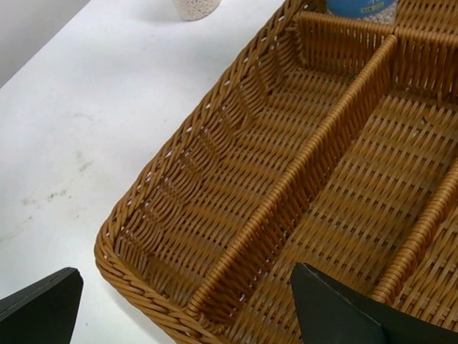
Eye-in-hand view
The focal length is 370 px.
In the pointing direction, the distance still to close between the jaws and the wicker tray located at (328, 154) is 13.4 cm.
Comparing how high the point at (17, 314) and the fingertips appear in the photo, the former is lower.
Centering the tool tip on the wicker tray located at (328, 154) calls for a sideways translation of 10.3 cm to the right.
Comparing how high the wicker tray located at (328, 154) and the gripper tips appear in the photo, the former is higher.
